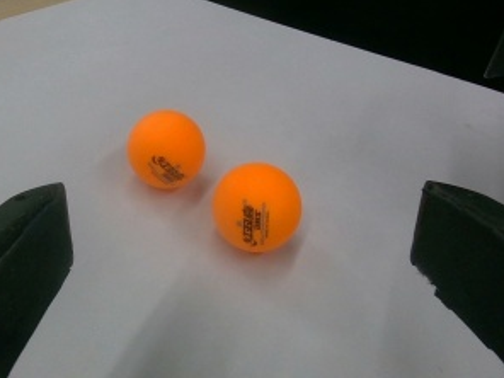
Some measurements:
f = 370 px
the orange ball at x=257, y=201 grip opening = 3.7 centimeters.
depth reading for the orange ball at x=257, y=201 = 15.0 centimeters.
